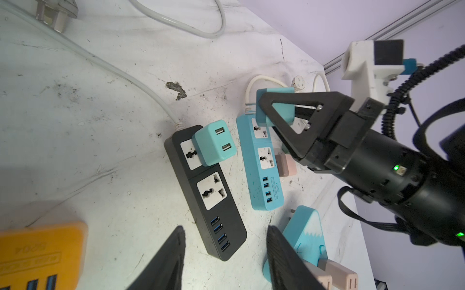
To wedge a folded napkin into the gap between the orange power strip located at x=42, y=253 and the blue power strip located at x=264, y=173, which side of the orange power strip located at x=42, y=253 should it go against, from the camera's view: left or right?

right

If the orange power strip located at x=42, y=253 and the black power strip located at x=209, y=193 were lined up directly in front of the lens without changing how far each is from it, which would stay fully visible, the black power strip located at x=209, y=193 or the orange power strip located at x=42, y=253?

the orange power strip

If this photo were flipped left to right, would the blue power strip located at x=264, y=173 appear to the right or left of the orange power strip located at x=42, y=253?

left

